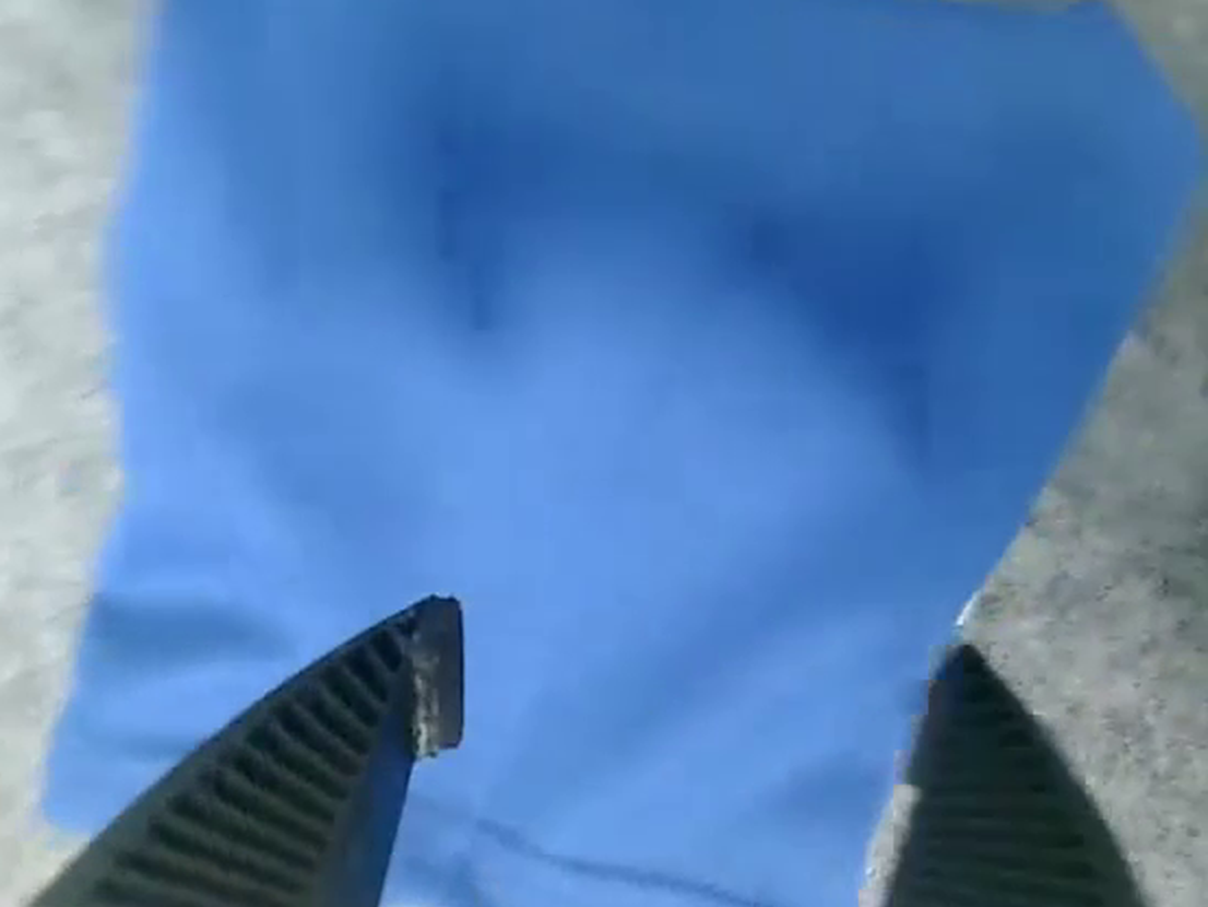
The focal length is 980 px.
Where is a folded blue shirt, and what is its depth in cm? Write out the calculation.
Pixel: (641, 339)
Opposite edges: (116, 390), (1022, 517)
Span in the image = √((1022 - 116)² + (517 - 390)²) = 915 px
Actual span ≈ 16.7 cm
Distance = focal length · actual span / span in the image = 980 · 16.7 / 915 = 17.9 cm
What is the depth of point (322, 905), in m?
0.083
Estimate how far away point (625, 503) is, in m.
0.180
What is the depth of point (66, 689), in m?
0.213
